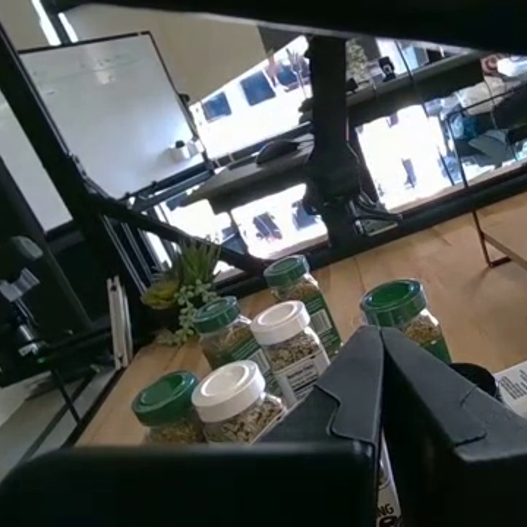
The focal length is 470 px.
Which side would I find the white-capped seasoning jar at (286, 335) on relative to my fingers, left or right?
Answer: left
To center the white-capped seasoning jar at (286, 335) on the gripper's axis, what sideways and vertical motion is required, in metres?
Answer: left: 0.045 metres / down: 0.116 metres
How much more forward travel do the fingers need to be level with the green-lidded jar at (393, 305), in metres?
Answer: 0.182 metres
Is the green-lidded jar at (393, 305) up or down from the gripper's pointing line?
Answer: down
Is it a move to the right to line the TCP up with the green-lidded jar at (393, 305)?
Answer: yes
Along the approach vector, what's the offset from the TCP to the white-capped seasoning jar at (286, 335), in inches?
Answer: 8.2 inches
